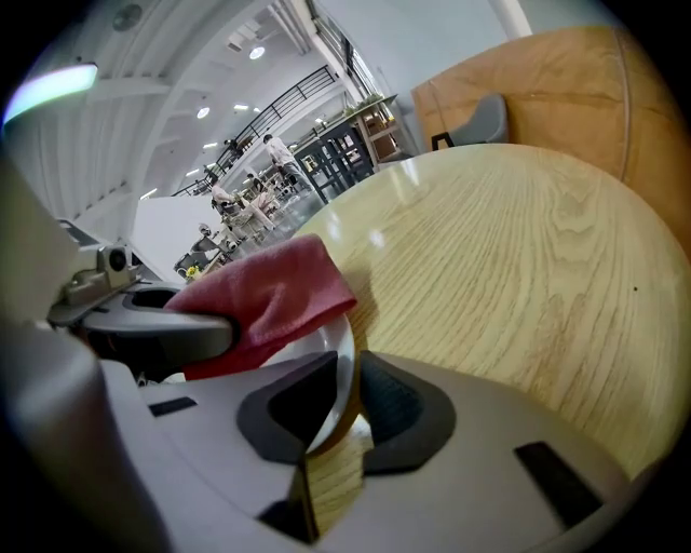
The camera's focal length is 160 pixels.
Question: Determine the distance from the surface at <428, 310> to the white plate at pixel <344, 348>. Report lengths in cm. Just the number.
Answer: 6.6

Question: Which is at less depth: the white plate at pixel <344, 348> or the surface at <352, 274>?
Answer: white plate at pixel <344, 348>

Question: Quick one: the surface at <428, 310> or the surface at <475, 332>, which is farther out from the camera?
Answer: surface at <428, 310>

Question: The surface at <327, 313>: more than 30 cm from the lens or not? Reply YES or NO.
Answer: NO

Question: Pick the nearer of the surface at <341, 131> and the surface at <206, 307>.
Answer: surface at <206, 307>

